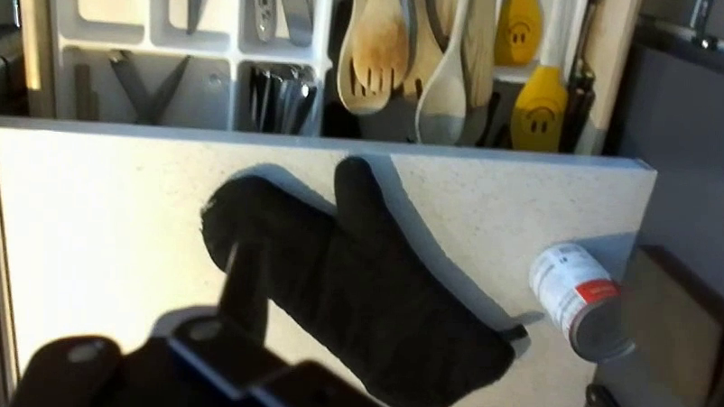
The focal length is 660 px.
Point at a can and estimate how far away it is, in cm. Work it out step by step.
Position in the image: (575, 300)
Edge pixels: (545, 249), (622, 353)
Apparent size = √((622 - 545)² + (353 - 249)²) = 129 px
Real size ≈ 12.8 cm
Distance = focal length × real size / apparent size = 660 × 12.8 / 129 = 65.5 cm
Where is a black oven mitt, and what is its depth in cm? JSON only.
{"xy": [363, 300], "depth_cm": 66.4}
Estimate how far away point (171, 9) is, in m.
0.724
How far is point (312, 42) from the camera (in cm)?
73.8
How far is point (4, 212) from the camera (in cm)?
63.4
